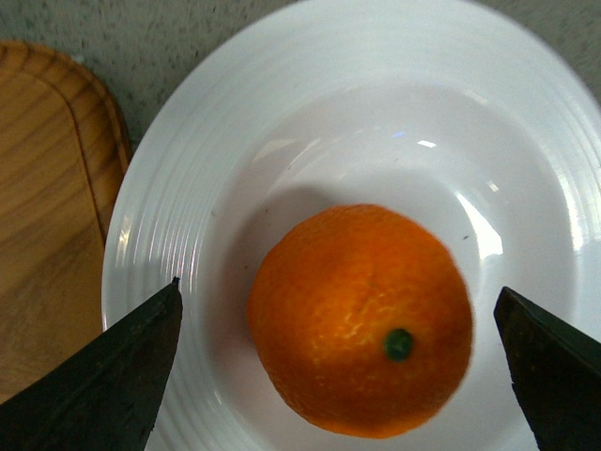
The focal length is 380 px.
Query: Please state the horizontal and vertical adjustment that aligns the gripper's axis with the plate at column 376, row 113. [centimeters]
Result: Right: 2.0 centimeters and up: 3.3 centimeters.
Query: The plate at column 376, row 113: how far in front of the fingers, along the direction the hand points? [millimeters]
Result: 73 millimeters.
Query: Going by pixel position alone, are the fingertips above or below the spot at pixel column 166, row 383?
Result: Above.
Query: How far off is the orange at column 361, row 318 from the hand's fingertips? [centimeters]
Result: 1.2 centimeters.
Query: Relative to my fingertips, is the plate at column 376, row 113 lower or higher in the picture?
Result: Higher.
